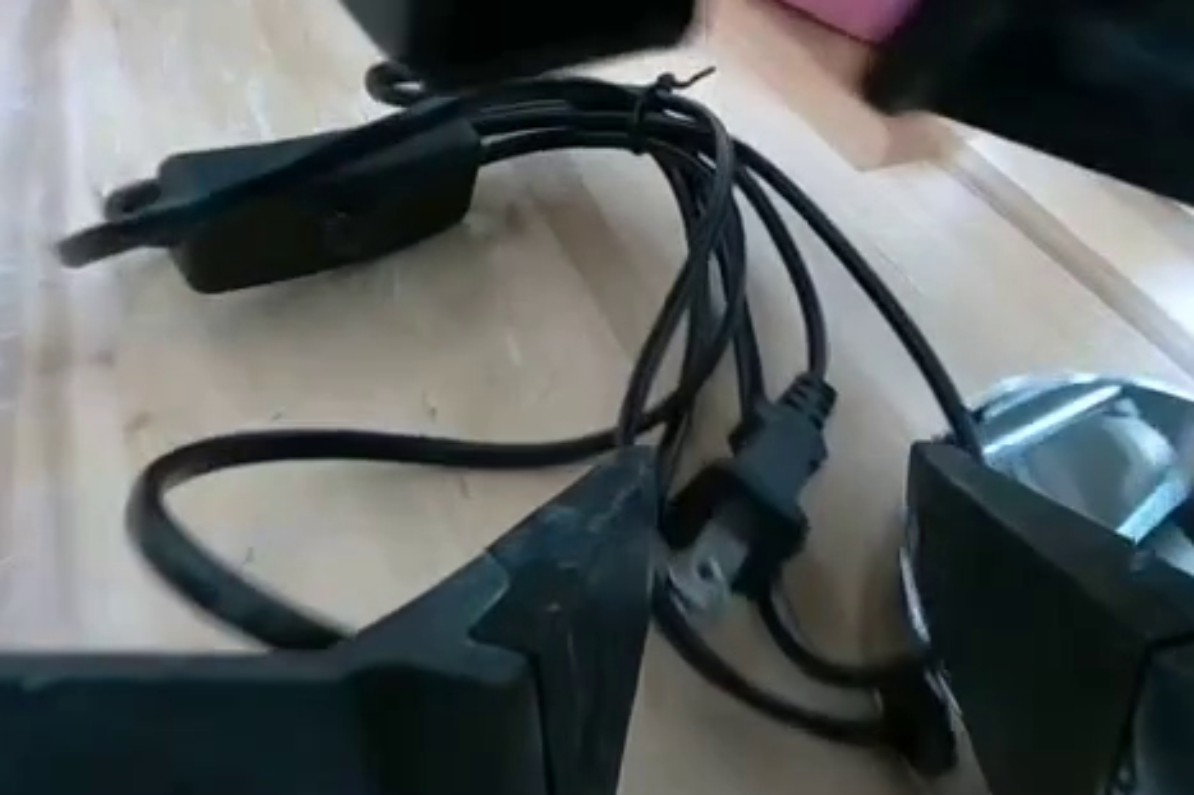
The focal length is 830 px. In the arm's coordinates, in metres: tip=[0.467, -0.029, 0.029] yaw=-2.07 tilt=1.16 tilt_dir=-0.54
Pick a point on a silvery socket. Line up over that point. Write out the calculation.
Silvery socket: pixel (1090, 469)
Spot straight below the gripper: (755, 595)
Error right in the image: about 0.066 m
Error up in the image: about 0.032 m
Image right, in the arm's axes = (cos(yaw), sin(yaw)) = (cos(-2.07), sin(-2.07)) = (-0.479, -0.878)
Image up, in the arm's axes = (-sin(yaw), cos(yaw)) = (0.878, -0.479)
Move = error right * image right + error up * image up = 0.066 * (-0.479, -0.878) + 0.032 * (0.878, -0.479) = (-0.004, -0.073) m
Goal = tip + move = (0.467, -0.029) + (-0.004, -0.073) = (0.463, -0.102) m
Distance to move = sqrt((-0.004)^2 + (-0.073)^2) = 0.073 m
Lined up already (within 0.02 m)? 0.073 >= 0.02, so no
